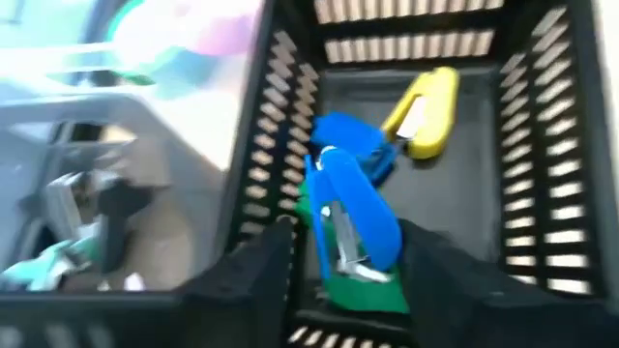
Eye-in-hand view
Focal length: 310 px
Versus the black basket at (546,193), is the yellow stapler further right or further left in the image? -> left
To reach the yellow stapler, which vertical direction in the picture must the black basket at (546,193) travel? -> up
